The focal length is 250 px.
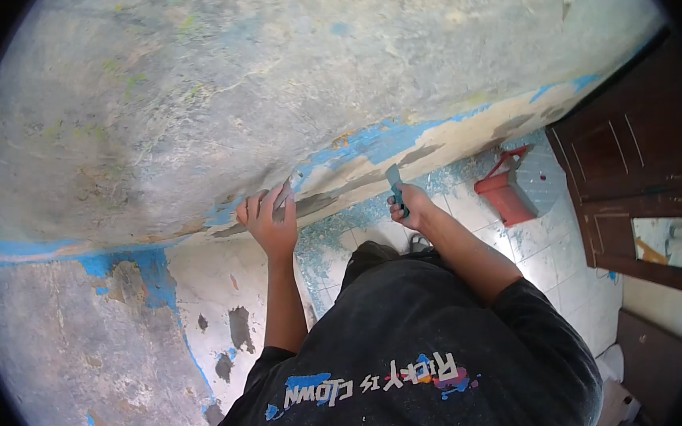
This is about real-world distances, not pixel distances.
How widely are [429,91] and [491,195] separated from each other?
3.582ft

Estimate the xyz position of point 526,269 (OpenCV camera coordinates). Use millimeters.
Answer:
(1214, 363, 1242)

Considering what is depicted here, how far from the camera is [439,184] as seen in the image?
140.5 centimetres

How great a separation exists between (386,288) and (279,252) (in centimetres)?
20.6

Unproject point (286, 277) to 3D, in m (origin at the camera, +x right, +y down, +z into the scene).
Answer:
(-0.103, 0.120, 0.444)

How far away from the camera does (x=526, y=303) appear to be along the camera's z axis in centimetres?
23.2

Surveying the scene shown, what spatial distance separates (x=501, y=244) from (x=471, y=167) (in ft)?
1.71

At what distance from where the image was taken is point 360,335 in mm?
259

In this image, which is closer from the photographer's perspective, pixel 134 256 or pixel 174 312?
pixel 134 256

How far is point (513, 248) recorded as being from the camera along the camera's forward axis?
4.142 feet

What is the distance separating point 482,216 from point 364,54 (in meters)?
1.37

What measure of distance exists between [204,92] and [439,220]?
41.7 cm

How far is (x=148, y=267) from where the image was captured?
24.42 inches

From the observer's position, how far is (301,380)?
210 millimetres

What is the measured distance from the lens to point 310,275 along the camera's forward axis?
5.255 ft

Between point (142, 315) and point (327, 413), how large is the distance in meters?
0.72

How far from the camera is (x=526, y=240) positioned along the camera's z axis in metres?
1.24

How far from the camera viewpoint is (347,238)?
1.55 meters

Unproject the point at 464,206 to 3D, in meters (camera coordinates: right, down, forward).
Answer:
(0.739, -0.042, 1.340)

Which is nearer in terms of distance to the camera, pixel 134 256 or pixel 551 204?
pixel 134 256

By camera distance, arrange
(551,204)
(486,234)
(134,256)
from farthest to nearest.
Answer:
(486,234) → (551,204) → (134,256)

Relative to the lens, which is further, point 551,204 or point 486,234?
point 486,234

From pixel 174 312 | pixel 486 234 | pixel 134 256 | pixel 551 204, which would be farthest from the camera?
pixel 486 234
